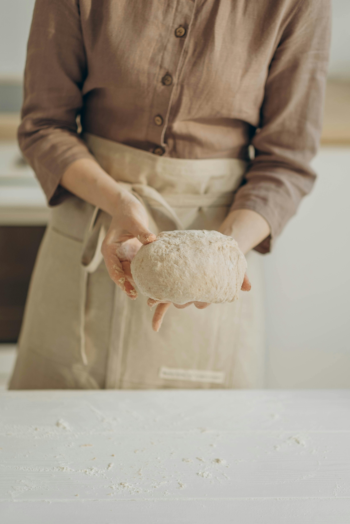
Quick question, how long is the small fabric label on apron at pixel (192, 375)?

Estimated 0.124 meters.

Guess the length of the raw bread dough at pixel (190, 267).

Approximately 0.160 meters.

